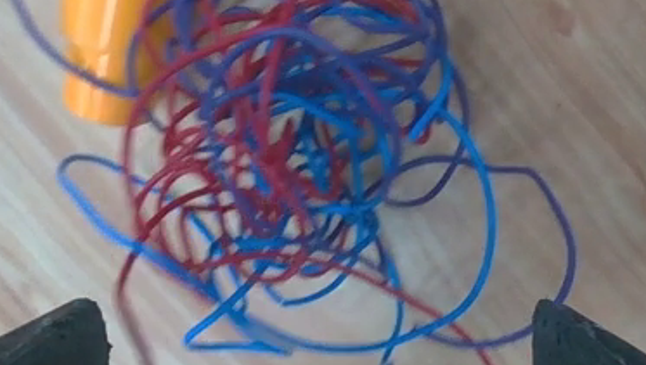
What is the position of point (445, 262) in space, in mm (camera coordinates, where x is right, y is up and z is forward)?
(35, -23, 211)

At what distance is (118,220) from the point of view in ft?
0.776

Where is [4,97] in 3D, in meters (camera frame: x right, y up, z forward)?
(-0.099, 0.026, 0.234)

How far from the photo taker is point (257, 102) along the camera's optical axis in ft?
0.599

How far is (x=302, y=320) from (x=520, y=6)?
112 mm

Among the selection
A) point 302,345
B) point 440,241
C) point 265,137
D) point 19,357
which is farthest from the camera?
point 302,345

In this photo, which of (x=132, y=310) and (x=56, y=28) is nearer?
(x=56, y=28)

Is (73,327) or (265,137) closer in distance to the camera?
(73,327)

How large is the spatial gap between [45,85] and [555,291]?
0.162 metres

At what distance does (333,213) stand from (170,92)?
55 millimetres

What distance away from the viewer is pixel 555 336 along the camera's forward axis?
4.97 inches

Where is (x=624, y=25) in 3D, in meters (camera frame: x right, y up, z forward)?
(0.073, 0.038, 0.180)

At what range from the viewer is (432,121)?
0.197 meters

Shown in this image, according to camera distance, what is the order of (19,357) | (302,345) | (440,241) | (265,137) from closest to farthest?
1. (19,357)
2. (265,137)
3. (440,241)
4. (302,345)

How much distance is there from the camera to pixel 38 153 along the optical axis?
0.237 meters

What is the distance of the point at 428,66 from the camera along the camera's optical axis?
190mm

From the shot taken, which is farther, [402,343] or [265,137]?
[402,343]

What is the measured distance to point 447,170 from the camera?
20.2 centimetres

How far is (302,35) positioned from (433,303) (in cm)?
8.9

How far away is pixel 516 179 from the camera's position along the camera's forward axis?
0.198m

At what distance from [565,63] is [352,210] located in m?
0.066

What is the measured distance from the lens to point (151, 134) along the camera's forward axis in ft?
0.735

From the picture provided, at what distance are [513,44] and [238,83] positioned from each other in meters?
0.070
